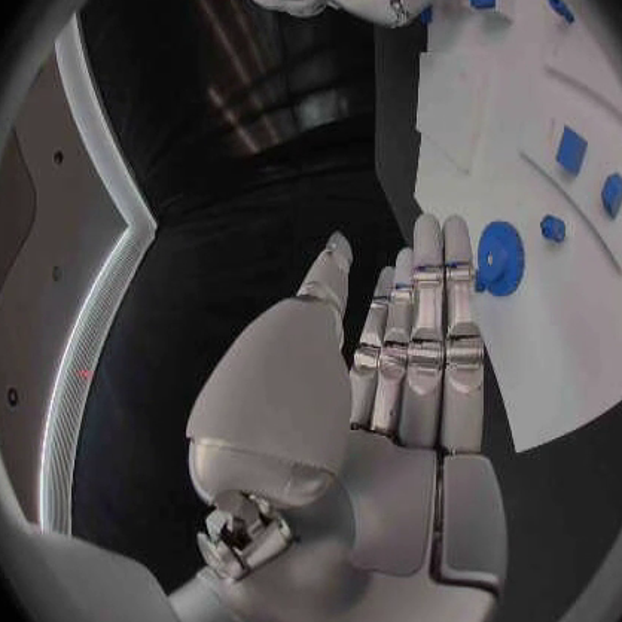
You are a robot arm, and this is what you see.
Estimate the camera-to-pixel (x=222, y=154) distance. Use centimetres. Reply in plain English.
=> Estimated at 98.3 centimeters.
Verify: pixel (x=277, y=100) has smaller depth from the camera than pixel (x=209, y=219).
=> yes
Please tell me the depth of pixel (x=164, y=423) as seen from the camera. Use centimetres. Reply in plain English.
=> Pixel (x=164, y=423) sits about 65.0 centimeters away.
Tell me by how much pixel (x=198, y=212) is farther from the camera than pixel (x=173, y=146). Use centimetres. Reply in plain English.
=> 32.6 centimeters farther.
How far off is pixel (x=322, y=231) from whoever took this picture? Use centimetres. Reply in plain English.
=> I'd say 80.5 centimeters.
